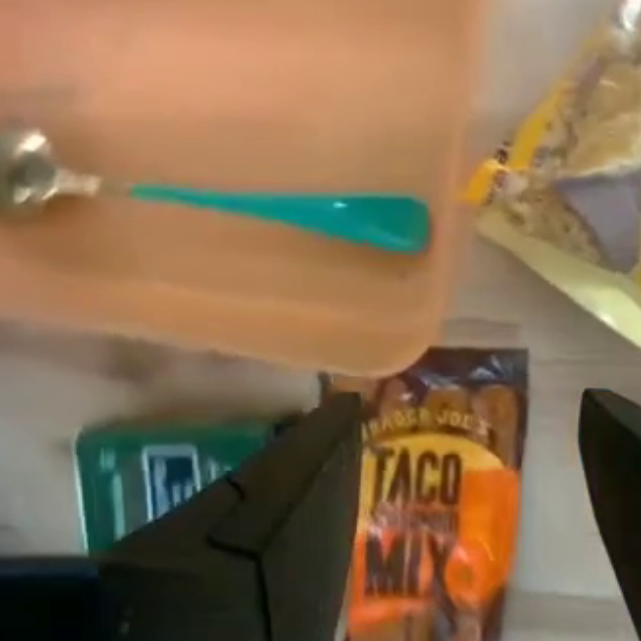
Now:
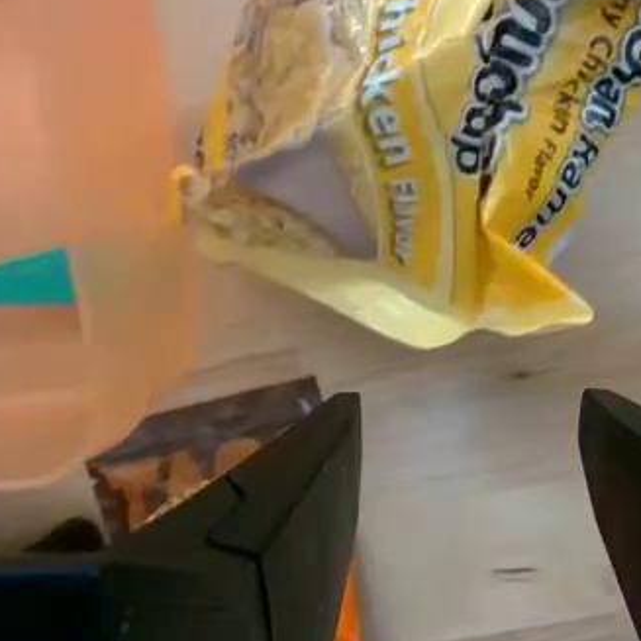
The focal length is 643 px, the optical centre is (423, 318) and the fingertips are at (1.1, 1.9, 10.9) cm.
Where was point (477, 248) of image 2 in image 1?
out of view
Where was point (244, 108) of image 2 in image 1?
[562, 131]
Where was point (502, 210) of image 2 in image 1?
out of view
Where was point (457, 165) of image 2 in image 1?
out of view
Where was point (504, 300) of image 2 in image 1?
out of view
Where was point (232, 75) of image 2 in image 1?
[559, 103]
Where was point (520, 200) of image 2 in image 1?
out of view
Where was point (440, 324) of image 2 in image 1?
out of view
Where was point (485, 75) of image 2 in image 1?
out of view
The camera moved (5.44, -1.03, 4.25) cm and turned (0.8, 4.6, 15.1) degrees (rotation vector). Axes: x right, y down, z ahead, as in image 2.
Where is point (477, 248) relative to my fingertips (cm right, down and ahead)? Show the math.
Match in image 1: out of view, so can't triangulate
Depth: about 14.4 cm
Right of the camera = (x - centre x) * depth / focal length = (477 - 423) * 14.4 / 643 = 1.2 cm
Down from the camera = (y - centre y) * depth / focal length = (248 - 318) * 14.4 / 643 = -1.6 cm
Offset = (right, down, depth) - fingertips = (1.2, -1.6, 14.4) - (1.1, 1.9, 10.9) = (0.1, -3.5, 3.5) cm
Between the fingers? no
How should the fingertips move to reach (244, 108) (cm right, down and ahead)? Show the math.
Match in image 1: (562, 131)
Lens distortion: small
With the camera's turn undone = (562, 131) rotated by (-0.8, -4.6, -15.1) degrees = (458, 120)
Parallax in x = 458 - 244 = 214 px
Pixels from centre = 458 - 423 = 35 px
Depth = (focal length * move right - pixels from centre * move ahead) / parallax = (643 * 5.44 - 35 * 4.25) / 214 = (3497.92 - 148.75) / 214 = 3349.17 / 214 = 15.7 cm
Right of the camera = (x - centre x) * depth / focal length = (244 - 423) * 15.7 / 643 = -4.4 cm
Down from the camera = (y - centre y) * depth / focal length = (108 - 318) * 15.7 / 643 = -5.1 cm
Offset = (right, down, depth) - fingertips = (-4.4, -5.1, 15.7) - (1.1, 1.9, 10.9) = (-5.5, -7.0, 4.8) cm
Between the fingers? no
